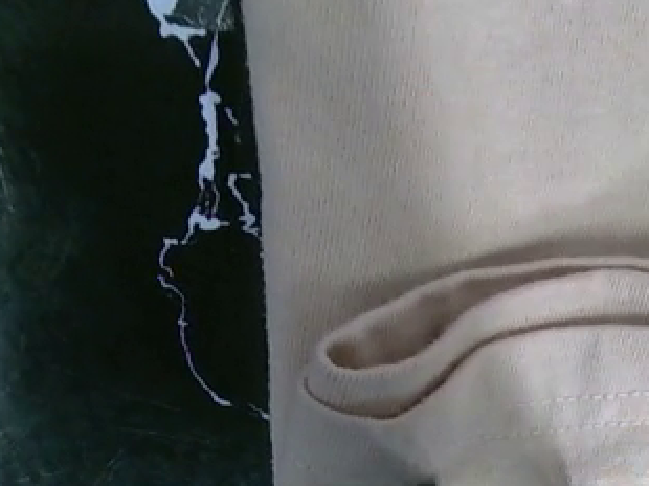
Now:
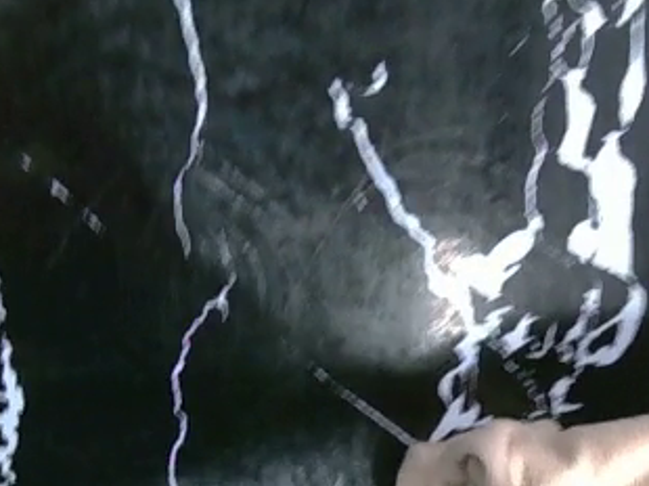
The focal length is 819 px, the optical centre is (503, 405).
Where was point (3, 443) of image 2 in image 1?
out of view
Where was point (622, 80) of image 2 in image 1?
out of view
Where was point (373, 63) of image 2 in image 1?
out of view
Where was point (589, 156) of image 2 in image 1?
out of view
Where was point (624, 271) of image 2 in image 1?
out of view
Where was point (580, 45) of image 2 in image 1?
out of view
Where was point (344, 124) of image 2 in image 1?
out of view
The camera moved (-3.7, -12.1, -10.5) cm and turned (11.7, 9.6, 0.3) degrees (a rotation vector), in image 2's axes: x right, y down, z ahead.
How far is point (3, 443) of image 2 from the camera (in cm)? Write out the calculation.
Same point in image 1: out of view, so can't triangulate
Depth: about 12.8 cm
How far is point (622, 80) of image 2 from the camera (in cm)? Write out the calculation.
Same point in image 1: out of view, so can't triangulate
Depth: about 17.1 cm
